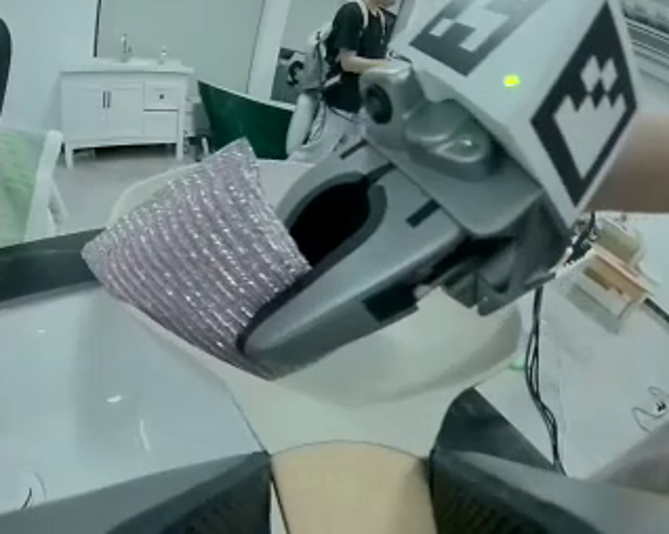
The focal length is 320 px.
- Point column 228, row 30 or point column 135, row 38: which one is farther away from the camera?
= point column 228, row 30
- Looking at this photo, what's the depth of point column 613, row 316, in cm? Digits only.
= 225
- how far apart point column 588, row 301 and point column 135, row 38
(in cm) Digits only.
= 472
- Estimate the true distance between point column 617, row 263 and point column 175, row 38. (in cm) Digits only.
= 449
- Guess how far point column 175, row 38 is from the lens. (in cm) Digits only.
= 254
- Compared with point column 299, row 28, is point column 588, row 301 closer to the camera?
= yes
